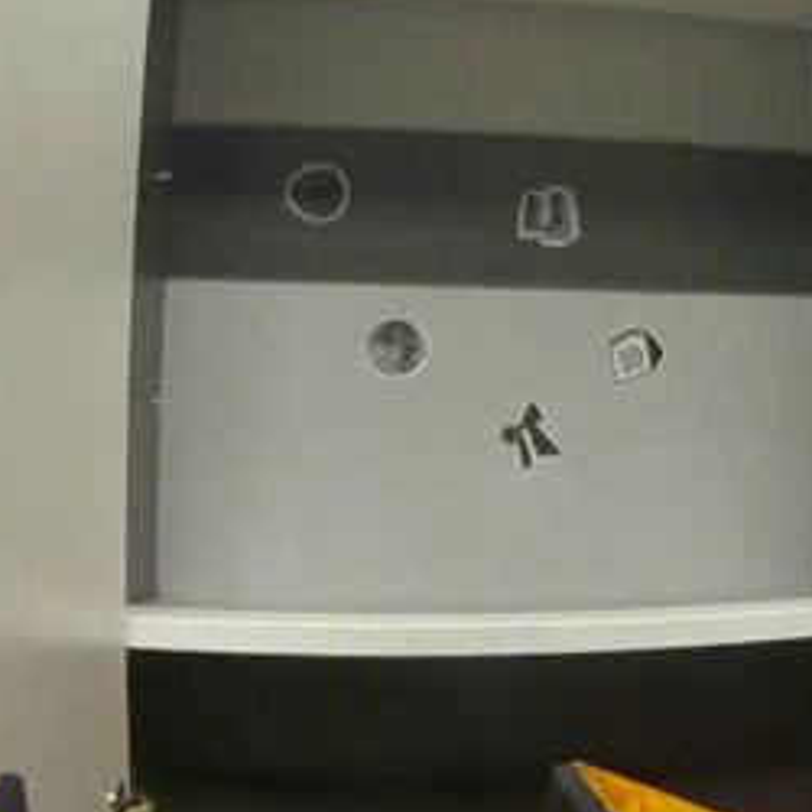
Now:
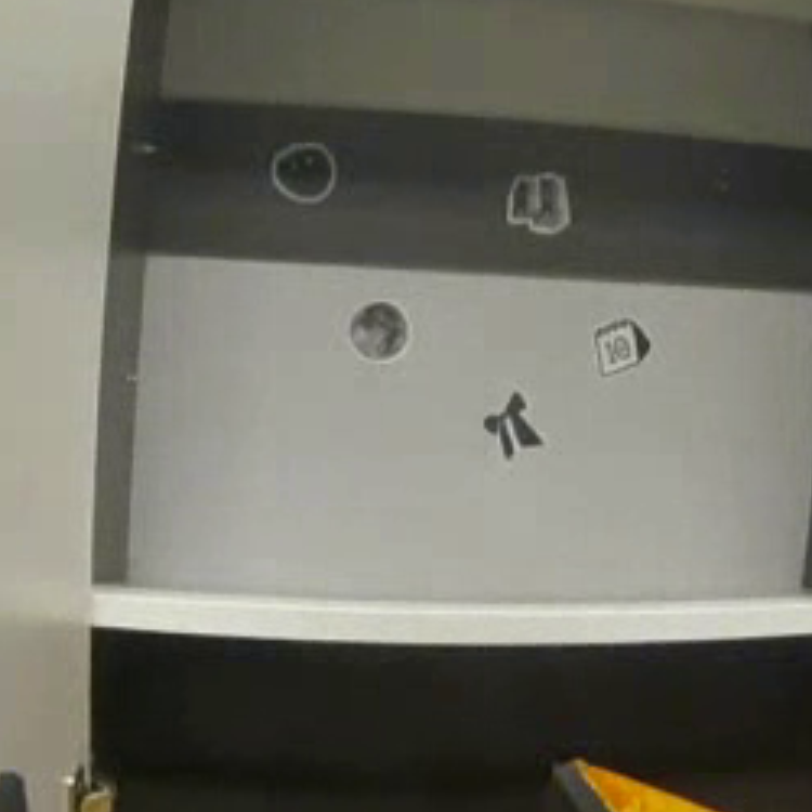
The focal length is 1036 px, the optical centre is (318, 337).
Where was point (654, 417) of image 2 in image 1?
[667, 423]
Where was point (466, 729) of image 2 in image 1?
[490, 735]
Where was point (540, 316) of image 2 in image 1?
[553, 327]
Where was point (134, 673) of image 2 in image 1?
[169, 691]
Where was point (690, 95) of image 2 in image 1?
[693, 106]
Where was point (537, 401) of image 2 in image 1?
[552, 411]
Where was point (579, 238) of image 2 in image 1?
[589, 250]
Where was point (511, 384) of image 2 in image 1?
[526, 396]
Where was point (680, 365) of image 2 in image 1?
[692, 371]
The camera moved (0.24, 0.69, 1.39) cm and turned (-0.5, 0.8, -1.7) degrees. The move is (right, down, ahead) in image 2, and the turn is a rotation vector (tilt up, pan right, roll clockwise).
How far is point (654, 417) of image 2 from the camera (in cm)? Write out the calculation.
In image 1: (667, 423)
Lens distortion: too large to triangulate
Estimated depth ~ 70.2 cm
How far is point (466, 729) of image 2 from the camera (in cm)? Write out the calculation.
In image 1: (490, 735)
Lens distortion: too large to triangulate
Estimated depth ~ 65.6 cm
